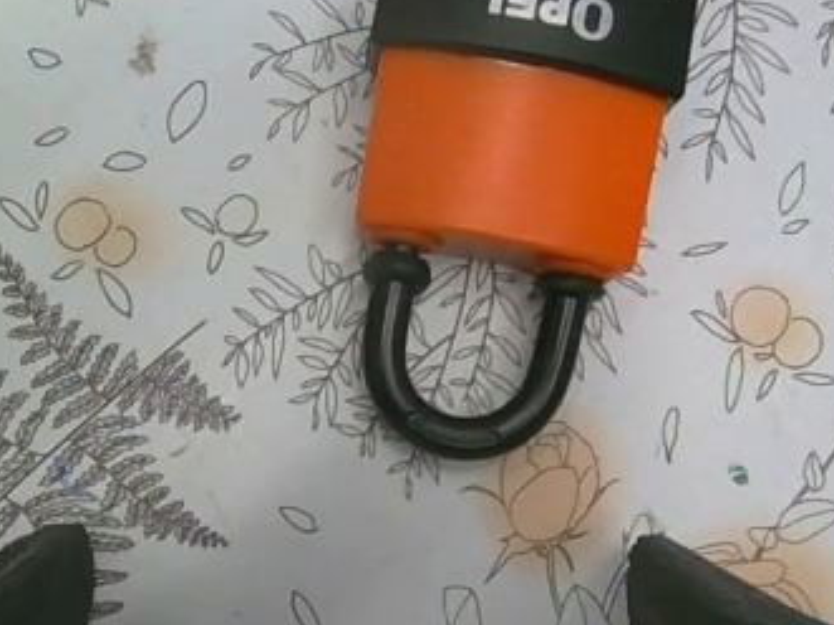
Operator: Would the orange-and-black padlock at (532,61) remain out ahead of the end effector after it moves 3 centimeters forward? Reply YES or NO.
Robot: YES.
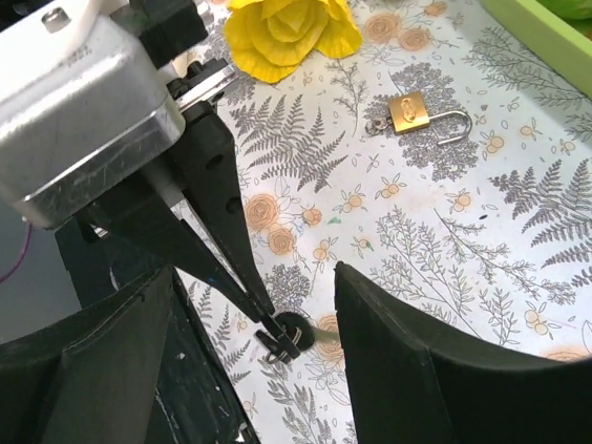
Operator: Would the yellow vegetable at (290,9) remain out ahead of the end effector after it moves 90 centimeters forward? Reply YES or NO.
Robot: NO.
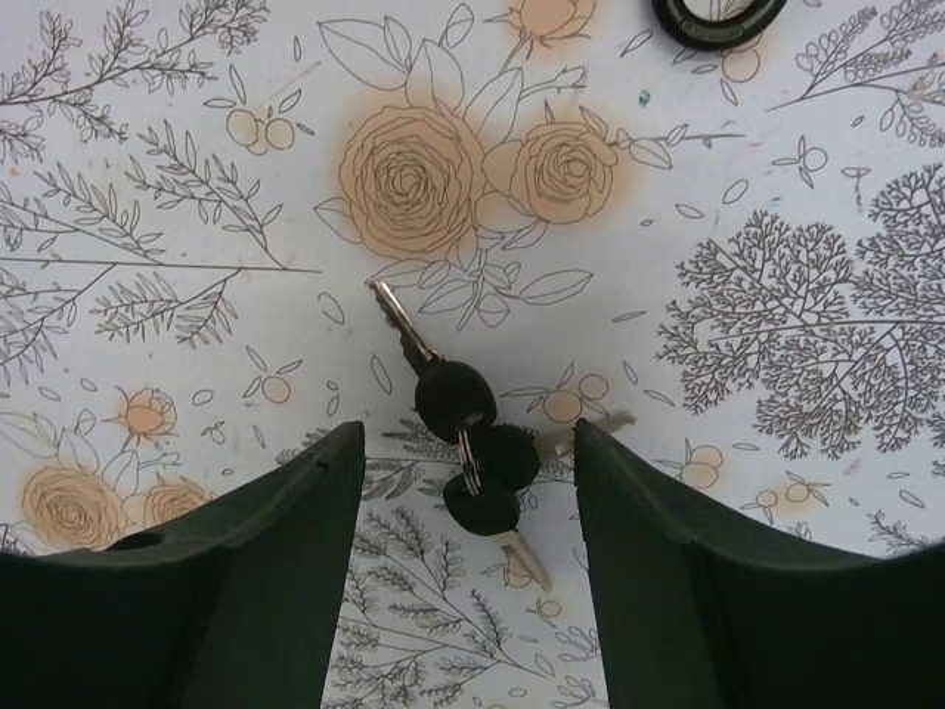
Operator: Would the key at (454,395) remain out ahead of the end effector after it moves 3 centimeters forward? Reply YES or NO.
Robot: NO.
